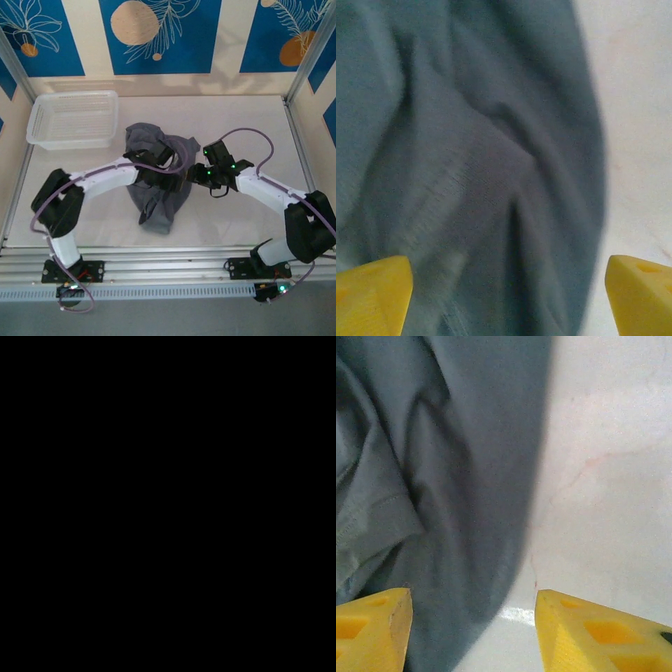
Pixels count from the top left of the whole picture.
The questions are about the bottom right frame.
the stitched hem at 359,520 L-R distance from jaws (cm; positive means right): -7
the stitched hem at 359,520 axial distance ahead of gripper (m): 0.08
